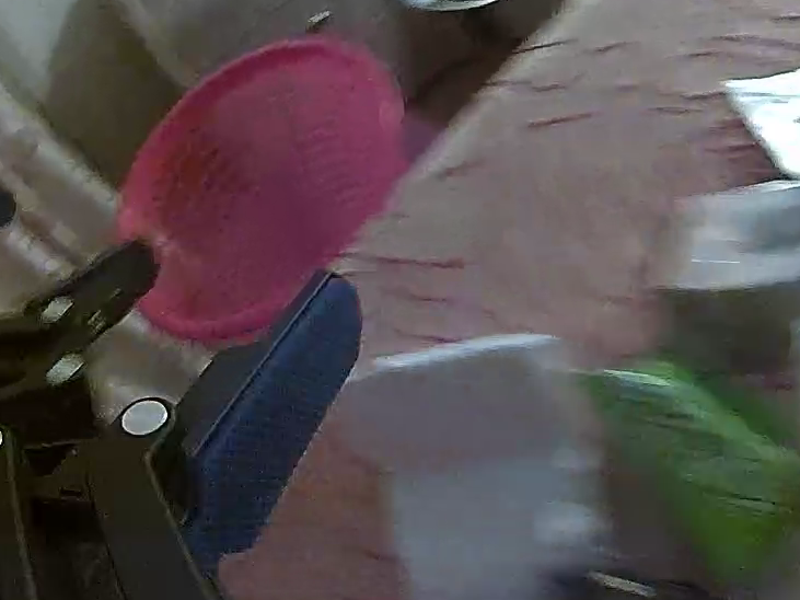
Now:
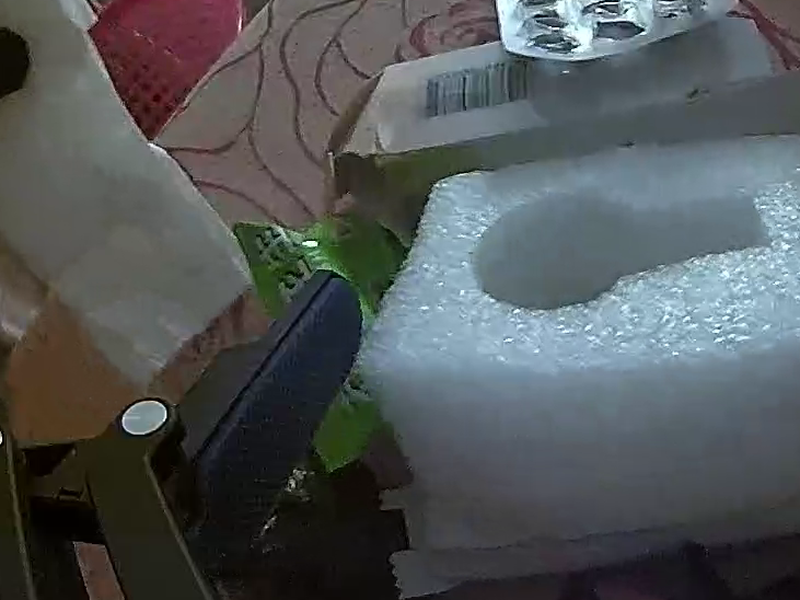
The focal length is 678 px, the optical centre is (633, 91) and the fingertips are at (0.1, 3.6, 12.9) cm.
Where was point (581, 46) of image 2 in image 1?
out of view
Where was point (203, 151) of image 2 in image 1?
[439, 267]
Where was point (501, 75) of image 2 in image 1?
out of view
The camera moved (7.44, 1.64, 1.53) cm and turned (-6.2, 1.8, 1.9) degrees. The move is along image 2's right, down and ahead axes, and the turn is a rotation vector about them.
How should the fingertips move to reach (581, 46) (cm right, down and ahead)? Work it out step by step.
Same point in image 1: out of view, so can't triangulate
Estimated depth ≈ 15.8 cm
Right of the camera = (x - centre x) × depth / focal length = (581 - 633) × 15.8 / 678 = -1.2 cm
Down from the camera = (y - centre y) × depth / focal length = (46 - 91) × 15.8 / 678 = -1.0 cm
Offset = (right, down, depth) - fingertips = (-1.2, -1.0, 15.8) - (0.1, 3.6, 12.9) = (-1.3, -4.6, 2.9) cm
Would closing now pinch that exact spot? no
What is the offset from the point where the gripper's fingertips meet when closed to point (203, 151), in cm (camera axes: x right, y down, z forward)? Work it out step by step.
Same point in image 1: (439, 267)
Lens distortion: too large to triangulate
Estimated depth ≈ 19.9 cm
Right of the camera ≈ -14.9 cm
Down from the camera ≈ 2.1 cm
Offset = (right, down, depth) - fingertips = (-14.9, 2.1, 19.9) - (0.1, 3.6, 12.9) = (-15.0, -1.5, 7.0) cm
Would closing now pinch that exact spot? no
